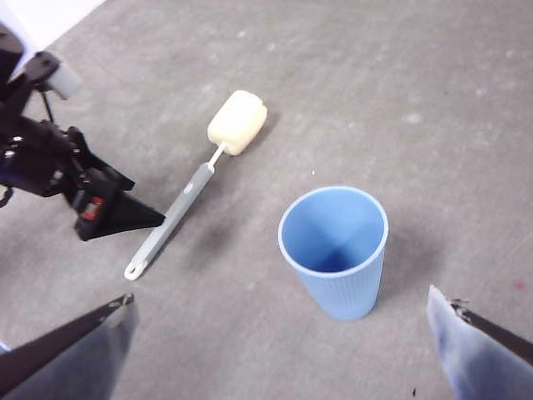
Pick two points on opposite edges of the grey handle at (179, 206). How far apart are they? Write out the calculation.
Physical size ≈ 16.1 cm
Edges: (128, 278), (210, 164)
Apparent size = √((210 − 128)² + (278 − 164)²) = 140 px
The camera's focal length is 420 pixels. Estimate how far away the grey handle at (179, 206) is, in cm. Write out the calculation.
Depth = focal length × physical size ÷ apparent size = 420 × 16.1 ÷ 140 = 48.3 cm
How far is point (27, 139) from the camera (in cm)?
31.5
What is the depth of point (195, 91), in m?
0.635
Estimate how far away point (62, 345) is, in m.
0.093
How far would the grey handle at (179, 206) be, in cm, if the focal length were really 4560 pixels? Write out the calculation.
Depth = focal length × physical size ÷ apparent size = 4560 × 16.1 ÷ 140 = 524.4 cm
